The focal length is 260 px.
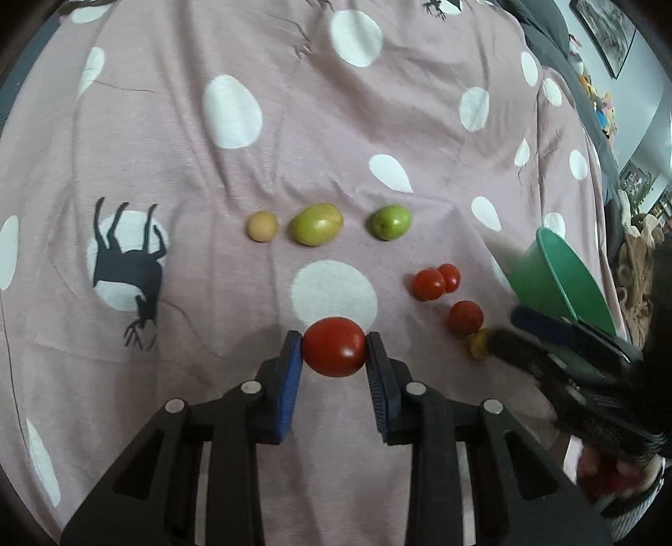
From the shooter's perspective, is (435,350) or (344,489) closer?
(344,489)

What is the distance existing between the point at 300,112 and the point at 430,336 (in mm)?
241

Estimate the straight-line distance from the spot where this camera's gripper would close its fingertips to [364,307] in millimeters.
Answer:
73

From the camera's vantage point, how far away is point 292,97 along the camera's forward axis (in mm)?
213

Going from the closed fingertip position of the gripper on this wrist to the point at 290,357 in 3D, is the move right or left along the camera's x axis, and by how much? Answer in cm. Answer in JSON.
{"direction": "left", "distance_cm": 1.8}

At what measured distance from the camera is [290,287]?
19.2cm

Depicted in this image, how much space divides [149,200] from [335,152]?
181 millimetres

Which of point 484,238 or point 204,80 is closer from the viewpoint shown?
point 204,80

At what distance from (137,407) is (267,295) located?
122 millimetres

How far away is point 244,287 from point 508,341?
0.582ft

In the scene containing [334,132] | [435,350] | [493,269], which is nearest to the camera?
[435,350]

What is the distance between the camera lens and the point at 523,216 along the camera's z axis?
39.5cm

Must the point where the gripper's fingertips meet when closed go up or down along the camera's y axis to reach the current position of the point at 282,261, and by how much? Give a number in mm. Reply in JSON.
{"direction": "up", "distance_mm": 46}

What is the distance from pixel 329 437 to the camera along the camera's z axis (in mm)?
129

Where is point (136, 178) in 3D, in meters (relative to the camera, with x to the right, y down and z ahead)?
(-0.147, -0.070, 0.137)

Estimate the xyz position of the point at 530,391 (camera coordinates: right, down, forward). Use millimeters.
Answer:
(170, 103, 161)

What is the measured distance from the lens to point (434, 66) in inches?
8.59

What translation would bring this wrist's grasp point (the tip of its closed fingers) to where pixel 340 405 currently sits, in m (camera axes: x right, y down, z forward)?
(0.003, 0.047, 0.015)

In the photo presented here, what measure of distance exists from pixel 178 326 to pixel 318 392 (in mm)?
92

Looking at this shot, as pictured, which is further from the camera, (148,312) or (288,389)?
(148,312)

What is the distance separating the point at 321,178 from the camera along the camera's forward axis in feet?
0.74

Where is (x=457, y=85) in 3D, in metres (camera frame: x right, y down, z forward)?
(0.158, -0.246, 0.241)

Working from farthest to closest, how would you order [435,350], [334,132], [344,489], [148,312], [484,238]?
[484,238] > [334,132] > [435,350] > [148,312] > [344,489]

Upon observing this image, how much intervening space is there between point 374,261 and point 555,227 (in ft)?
1.46

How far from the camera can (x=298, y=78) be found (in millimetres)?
206

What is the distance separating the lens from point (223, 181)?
0.628ft

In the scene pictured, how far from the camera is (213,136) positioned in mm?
173
